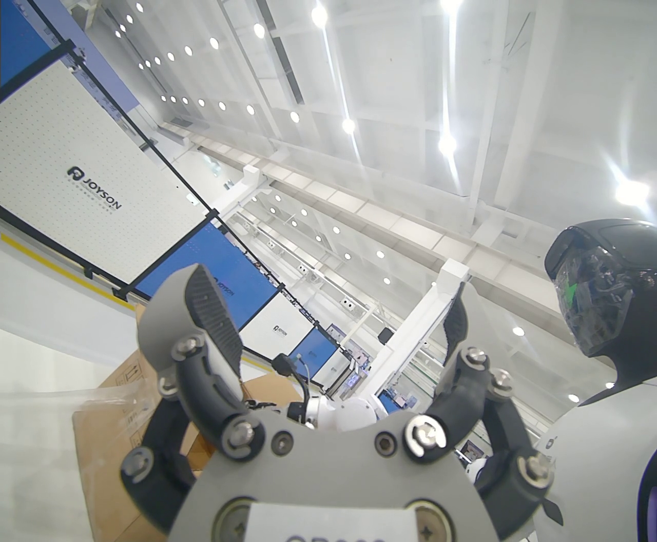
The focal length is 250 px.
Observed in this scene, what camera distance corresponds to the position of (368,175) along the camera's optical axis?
10.04m

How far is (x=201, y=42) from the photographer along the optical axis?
30.783ft

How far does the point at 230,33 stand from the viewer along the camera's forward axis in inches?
327.01

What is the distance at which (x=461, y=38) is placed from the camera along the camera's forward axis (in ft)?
17.28

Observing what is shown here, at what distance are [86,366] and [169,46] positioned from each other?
16142 mm

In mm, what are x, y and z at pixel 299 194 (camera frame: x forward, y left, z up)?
(12428, 1803, 3912)

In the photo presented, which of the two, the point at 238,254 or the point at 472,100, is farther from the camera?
the point at 472,100

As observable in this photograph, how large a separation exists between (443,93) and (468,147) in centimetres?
169.1

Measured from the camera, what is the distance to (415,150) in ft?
27.26

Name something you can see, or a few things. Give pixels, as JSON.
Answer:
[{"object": "box", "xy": [118, 390]}]

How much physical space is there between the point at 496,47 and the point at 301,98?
6842 mm

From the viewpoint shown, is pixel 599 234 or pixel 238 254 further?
pixel 238 254

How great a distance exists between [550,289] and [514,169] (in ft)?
12.63

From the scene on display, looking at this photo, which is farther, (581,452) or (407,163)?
(407,163)

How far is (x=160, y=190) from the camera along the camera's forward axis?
2.05m

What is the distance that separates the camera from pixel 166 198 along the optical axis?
2.12m

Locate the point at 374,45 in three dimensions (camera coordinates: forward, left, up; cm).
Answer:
(660.2, -108.8, 637.9)

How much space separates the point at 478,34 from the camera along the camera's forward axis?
5.01 meters
